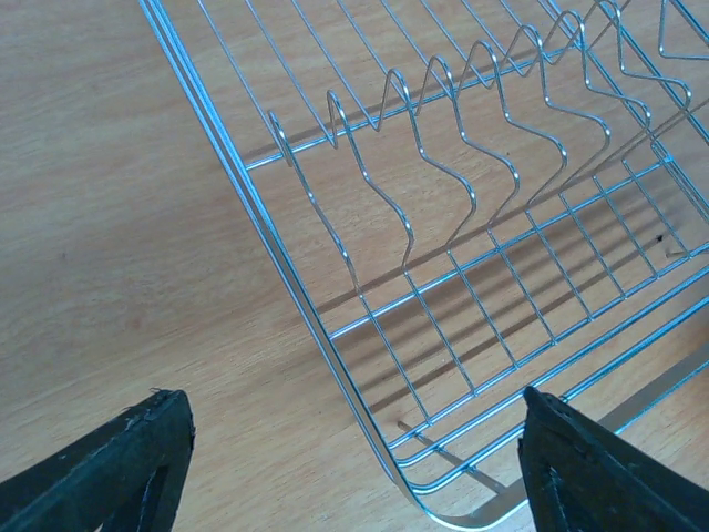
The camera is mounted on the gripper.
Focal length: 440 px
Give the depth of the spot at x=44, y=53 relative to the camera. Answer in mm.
281 mm
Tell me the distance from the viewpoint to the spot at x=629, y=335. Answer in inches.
11.2 in
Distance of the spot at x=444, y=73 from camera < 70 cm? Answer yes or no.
yes
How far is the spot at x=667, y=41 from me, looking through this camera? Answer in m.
0.383 m
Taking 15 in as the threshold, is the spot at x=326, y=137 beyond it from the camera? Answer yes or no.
no
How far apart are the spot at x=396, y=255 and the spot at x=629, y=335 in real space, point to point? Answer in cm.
16.5 cm
